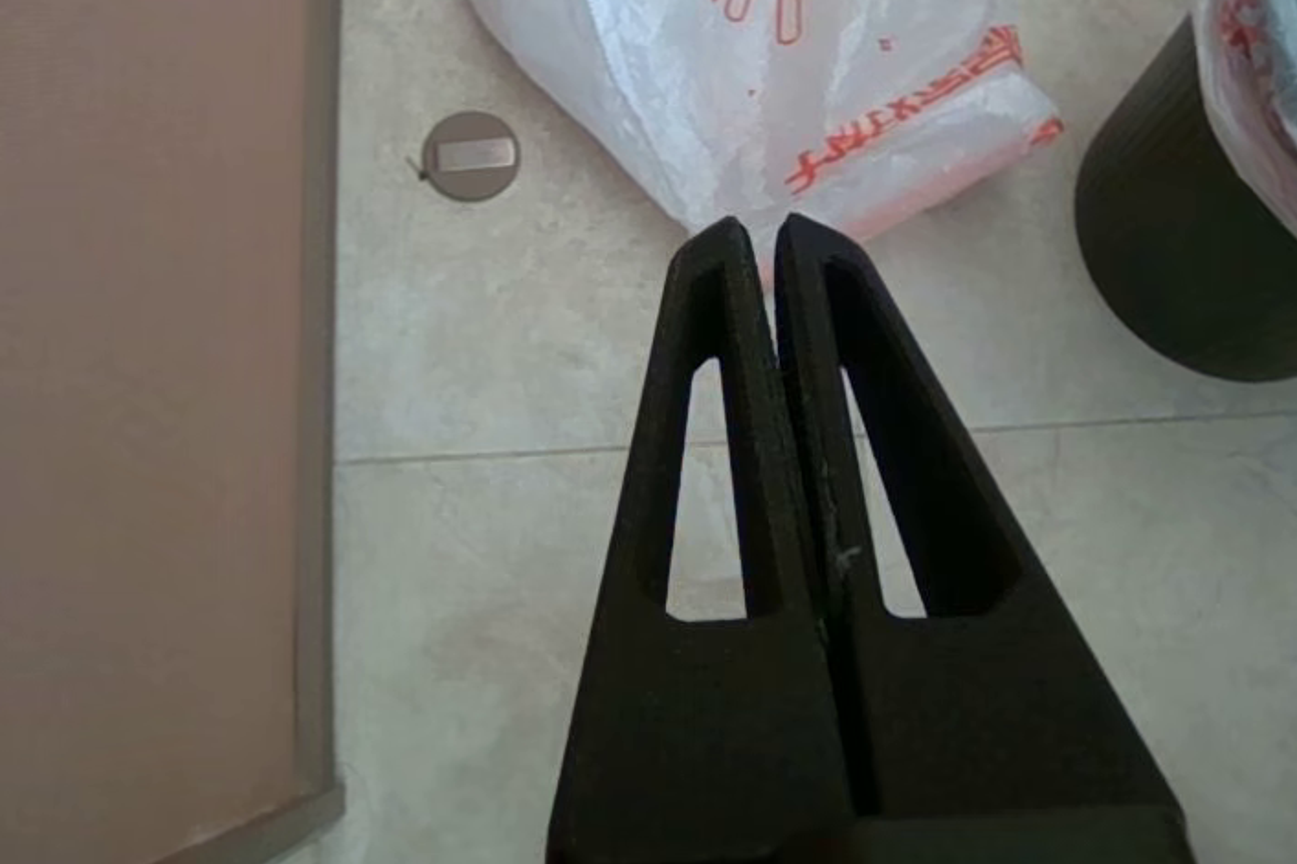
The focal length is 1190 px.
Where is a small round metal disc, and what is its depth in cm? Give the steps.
Location: (474, 145)
Edge pixels: (422, 156), (518, 156)
Apparent size = 518 - 422 = 96 px
Physical size ~ 5.8 cm
Depth = focal length * physical size / apparent size = 1190 * 5.8 / 96 = 71.9 cm
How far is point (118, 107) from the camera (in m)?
0.444
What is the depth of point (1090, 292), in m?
0.725
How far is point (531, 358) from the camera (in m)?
0.688
